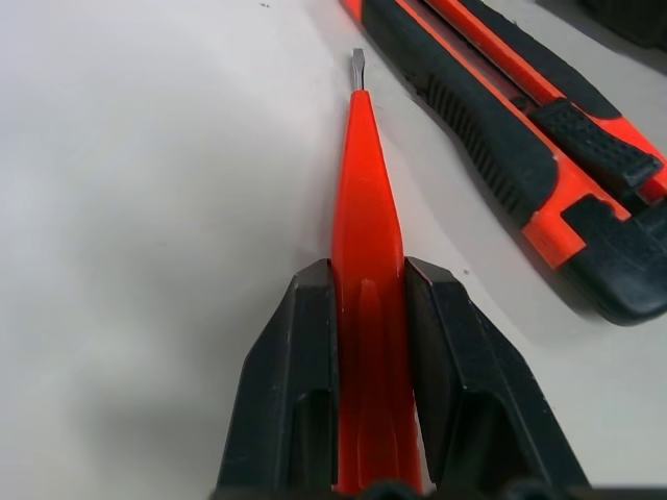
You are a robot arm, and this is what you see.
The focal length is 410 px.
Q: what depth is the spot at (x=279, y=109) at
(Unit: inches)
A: 4.7 inches
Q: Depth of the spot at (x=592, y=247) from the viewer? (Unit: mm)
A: 87 millimeters
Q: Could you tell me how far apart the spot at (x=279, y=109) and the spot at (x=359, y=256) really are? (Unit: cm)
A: 5.4 centimeters
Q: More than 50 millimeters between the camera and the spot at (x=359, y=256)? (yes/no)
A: yes
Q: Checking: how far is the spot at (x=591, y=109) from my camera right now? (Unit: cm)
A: 10.1 centimeters
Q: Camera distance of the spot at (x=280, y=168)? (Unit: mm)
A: 111 millimeters
